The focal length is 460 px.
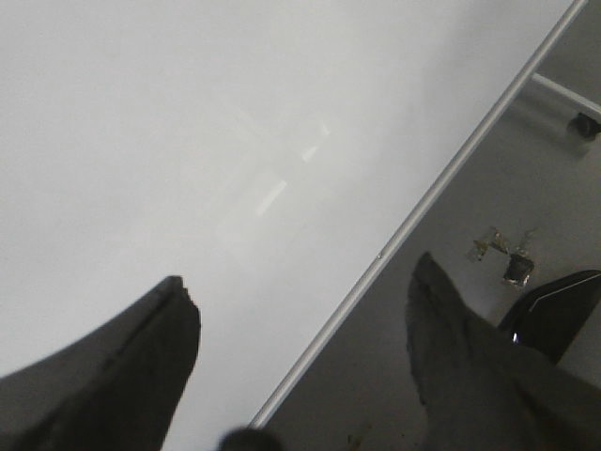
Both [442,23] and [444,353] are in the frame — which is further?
[442,23]

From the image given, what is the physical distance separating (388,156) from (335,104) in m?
0.079

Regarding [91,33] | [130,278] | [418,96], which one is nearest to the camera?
[91,33]

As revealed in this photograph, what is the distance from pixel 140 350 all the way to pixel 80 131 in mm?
224

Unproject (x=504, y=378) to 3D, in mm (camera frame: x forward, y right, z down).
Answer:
(73, 32, 27)

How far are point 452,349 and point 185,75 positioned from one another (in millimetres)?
254

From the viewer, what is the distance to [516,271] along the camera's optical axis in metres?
1.068

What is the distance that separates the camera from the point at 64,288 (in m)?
0.295

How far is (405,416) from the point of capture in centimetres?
103.3

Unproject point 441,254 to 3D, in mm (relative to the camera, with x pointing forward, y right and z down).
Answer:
(1114, 339, 120)

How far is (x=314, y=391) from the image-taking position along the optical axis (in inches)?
42.78

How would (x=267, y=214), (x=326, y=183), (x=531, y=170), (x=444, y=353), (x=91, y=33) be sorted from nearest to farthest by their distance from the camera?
(x=444, y=353) → (x=91, y=33) → (x=267, y=214) → (x=326, y=183) → (x=531, y=170)

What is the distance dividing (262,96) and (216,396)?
253 millimetres

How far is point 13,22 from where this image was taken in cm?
23.7

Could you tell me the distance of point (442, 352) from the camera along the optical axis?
94 mm

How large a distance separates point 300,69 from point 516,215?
0.931 m

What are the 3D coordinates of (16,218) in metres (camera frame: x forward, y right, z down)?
(0.267, -0.164, 0.008)

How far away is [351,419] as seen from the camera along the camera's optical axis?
3.459 feet

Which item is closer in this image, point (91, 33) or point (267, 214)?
point (91, 33)

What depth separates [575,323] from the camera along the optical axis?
86.5cm

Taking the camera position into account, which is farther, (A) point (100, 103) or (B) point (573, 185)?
(B) point (573, 185)

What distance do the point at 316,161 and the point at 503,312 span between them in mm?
857

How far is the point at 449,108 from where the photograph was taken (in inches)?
17.27
